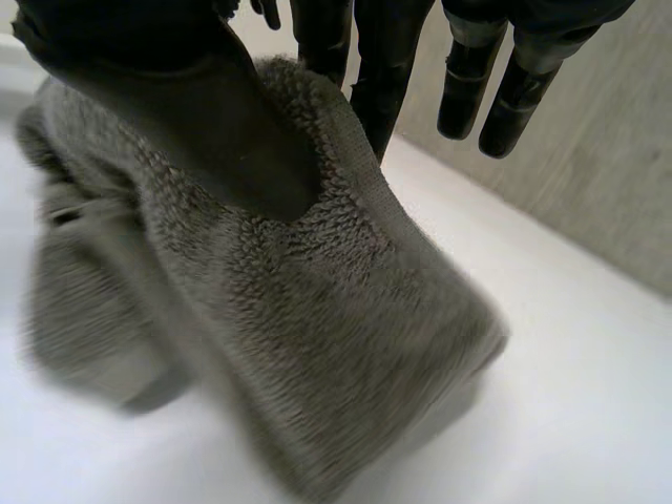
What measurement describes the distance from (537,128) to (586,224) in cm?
16.2

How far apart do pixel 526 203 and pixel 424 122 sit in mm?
243

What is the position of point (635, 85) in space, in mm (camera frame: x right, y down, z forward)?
(396, -213, 535)

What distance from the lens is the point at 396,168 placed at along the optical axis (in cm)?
66.6

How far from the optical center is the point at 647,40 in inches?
20.52

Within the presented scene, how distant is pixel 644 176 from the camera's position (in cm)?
54.0

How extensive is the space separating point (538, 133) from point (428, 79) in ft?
0.753

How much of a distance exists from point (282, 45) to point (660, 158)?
0.695 m

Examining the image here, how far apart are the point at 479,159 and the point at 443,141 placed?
0.079 m

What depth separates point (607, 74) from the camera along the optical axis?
0.555 m

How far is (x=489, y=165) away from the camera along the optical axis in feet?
2.267

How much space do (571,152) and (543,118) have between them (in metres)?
0.069

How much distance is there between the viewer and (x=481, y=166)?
0.703 meters

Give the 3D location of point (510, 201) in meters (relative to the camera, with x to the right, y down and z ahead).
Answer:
(0.290, -0.077, 0.671)

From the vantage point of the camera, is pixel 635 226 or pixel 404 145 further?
pixel 404 145

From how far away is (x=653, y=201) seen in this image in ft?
1.759

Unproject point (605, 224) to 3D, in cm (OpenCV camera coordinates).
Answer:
(38.6, -3.5, 58.0)

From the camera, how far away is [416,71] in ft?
2.526

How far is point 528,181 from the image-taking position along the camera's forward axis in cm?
64.8

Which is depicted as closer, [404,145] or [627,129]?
[627,129]

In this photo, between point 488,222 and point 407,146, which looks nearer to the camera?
point 488,222
